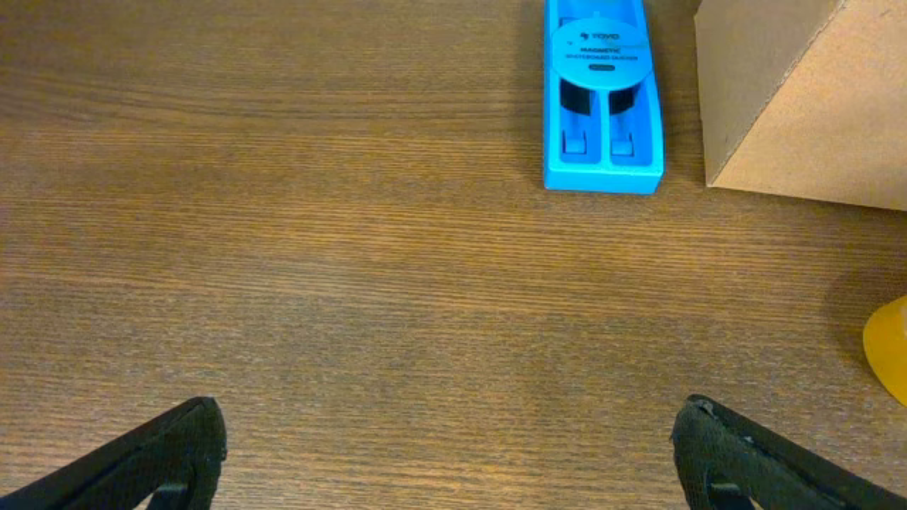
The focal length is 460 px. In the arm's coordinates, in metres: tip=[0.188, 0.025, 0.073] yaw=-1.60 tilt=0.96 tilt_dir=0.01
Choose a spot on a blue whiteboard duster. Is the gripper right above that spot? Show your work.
Blue whiteboard duster: at (603, 106)
Going straight down, the gripper lands at: (465, 458)
Offset right in the image ≈ 0.069 m
Offset up in the image ≈ 0.154 m
Image right, in the arm's axes = (cos(yaw), sin(yaw)) = (cos(-1.60), sin(-1.60)) = (-0.029, -1.000)
Image up, in the arm's axes = (-sin(yaw), cos(yaw)) = (1.000, -0.029)
Move = offset right × image right + offset up × image up = 0.069 × (-0.029, -1.000) + 0.154 × (1.000, -0.029) = (0.152, -0.073) m
New position = tip + move = (0.188, 0.025) + (0.152, -0.073) = (0.340, -0.048) m
Length of the move = √(0.152² + (-0.073)²) = 0.169 m
Lined up (within 0.02 m)? 0.169 ≥ 0.02, so no
